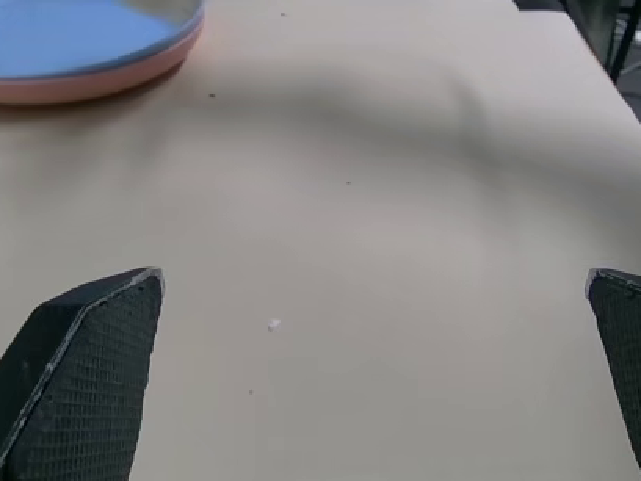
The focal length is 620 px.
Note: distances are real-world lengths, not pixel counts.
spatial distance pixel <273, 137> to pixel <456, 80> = 133 mm
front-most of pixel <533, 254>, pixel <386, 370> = pixel <386, 370>
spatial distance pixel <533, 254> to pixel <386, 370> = 92 mm
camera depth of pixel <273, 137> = 346 mm
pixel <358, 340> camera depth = 231 mm
